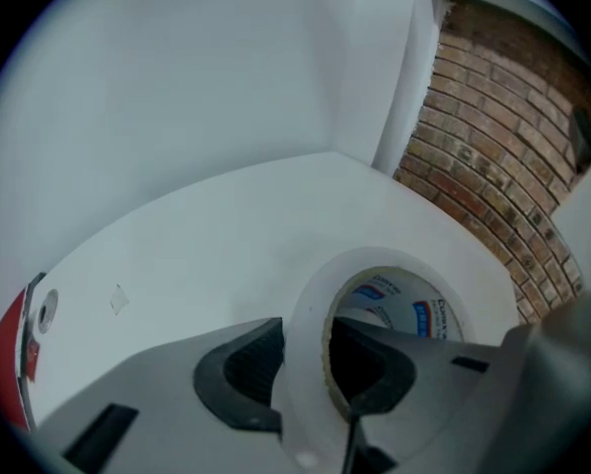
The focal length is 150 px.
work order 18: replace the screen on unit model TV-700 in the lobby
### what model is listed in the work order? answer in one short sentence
the model listed is TV-700.

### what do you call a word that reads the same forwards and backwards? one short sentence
it's called a palindrome.

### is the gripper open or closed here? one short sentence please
the gripper is open, with a gap between its two fingers.

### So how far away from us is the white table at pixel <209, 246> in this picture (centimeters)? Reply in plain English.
It's about 17.5 centimeters away.

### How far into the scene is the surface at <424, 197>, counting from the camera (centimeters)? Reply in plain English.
44.6 centimeters from the camera.

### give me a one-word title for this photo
tape

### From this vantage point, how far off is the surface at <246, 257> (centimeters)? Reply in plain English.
That's 17.2 centimeters.

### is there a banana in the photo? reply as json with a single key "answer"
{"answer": "no"}

